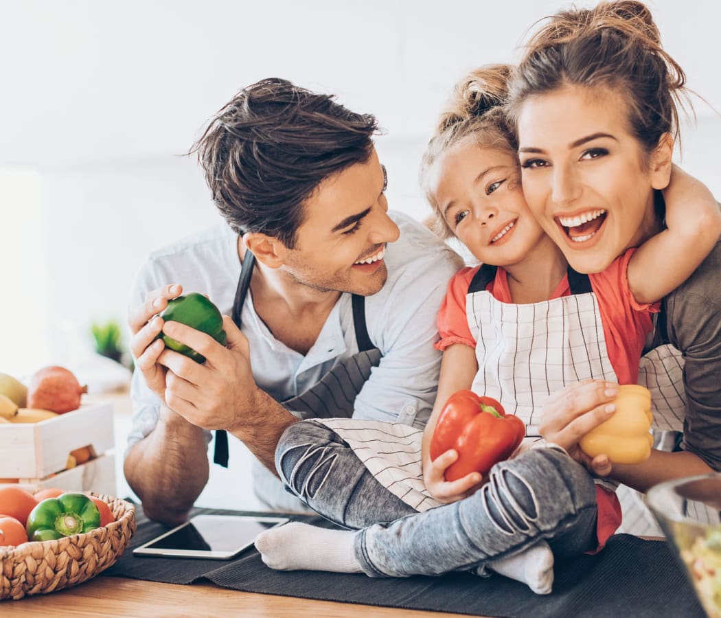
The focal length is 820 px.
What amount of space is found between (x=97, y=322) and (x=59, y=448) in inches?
88.2

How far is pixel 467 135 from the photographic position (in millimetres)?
1456

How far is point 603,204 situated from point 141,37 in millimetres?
2148

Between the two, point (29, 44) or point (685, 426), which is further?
point (29, 44)

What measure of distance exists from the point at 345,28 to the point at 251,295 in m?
1.38

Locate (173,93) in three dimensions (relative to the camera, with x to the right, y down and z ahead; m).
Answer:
(-0.68, -0.78, 2.98)

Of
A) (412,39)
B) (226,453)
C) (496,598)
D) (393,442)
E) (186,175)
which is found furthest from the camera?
(186,175)

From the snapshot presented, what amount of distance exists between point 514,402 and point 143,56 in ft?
6.99

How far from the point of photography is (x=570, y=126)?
122 cm

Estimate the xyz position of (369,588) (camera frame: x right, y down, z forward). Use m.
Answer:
(0.01, 0.37, 1.09)

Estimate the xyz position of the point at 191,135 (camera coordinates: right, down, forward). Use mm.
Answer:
(-644, -660, 3127)

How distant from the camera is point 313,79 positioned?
2.79 meters

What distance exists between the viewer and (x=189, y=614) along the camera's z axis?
3.42ft

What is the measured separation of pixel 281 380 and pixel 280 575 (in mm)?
556

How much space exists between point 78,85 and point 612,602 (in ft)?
8.81

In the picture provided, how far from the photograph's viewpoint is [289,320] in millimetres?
1691

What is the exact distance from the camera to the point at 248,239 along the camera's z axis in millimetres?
1499

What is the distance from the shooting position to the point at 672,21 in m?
2.46

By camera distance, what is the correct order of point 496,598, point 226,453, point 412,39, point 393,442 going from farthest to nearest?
point 412,39 → point 226,453 → point 393,442 → point 496,598

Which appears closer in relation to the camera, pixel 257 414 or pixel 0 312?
pixel 257 414

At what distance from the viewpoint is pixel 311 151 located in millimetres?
1397

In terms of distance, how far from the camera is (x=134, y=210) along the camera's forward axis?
3680mm
